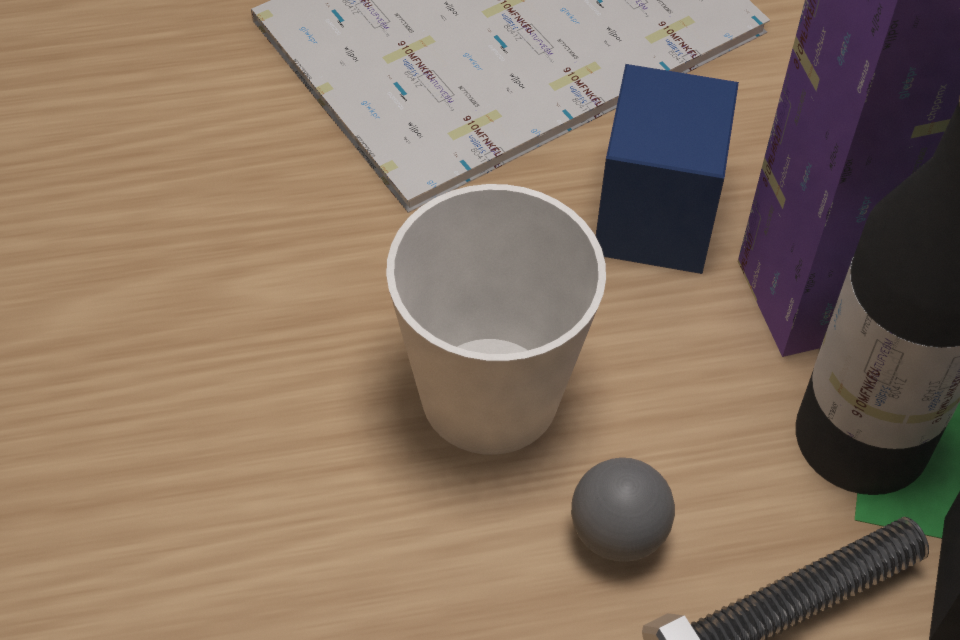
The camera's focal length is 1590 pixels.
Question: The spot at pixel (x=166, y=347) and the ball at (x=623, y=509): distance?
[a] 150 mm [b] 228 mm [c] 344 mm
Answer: [b] 228 mm

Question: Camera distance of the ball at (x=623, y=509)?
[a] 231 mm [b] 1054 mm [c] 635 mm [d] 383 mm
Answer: [c] 635 mm

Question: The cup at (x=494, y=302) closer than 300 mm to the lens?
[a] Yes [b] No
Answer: [b] No

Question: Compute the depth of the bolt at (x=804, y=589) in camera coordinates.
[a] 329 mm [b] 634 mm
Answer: [b] 634 mm

